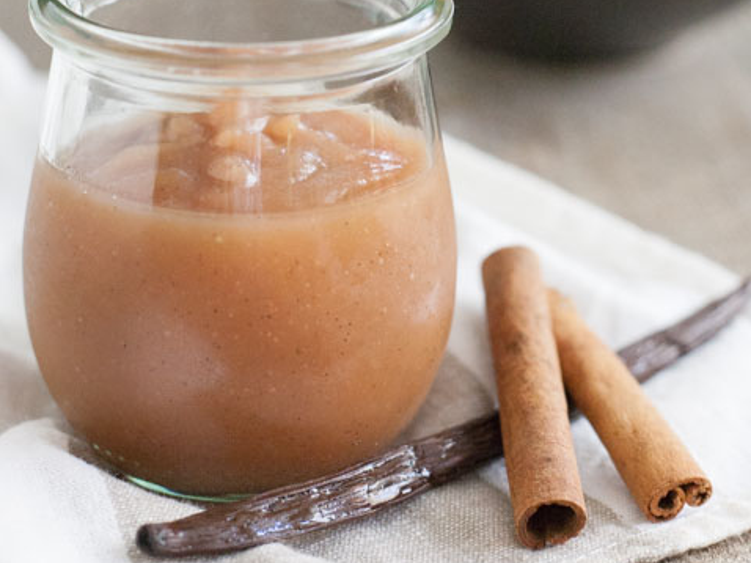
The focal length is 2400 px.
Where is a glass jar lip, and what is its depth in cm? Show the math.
Position in the image: (239, 55)
Opposite edges: (29, 8), (450, 14)
Size in the image = sqrt((450 - 29)^2 + (14 - 8)^2) = 421 px
Real size ≈ 6.8 cm
Depth = focal length * real size / size in the image = 2400 * 6.8 / 421 = 38.8 cm
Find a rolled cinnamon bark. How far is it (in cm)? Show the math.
Position in the image: (530, 400)
Opposite edges: (508, 249), (552, 541)
Size in the image = sqrt((552 - 508)^2 + (541 - 249)^2) = 295 px
Real size ≈ 4.9 cm
Depth = focal length * real size / size in the image = 2400 * 4.9 / 295 = 39.9 cm
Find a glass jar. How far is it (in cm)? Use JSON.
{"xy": [241, 205], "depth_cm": 37.7}
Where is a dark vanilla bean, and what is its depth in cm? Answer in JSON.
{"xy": [401, 461], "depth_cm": 39.2}
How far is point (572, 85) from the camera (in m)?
0.60
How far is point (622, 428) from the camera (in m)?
0.40
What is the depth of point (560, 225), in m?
0.49
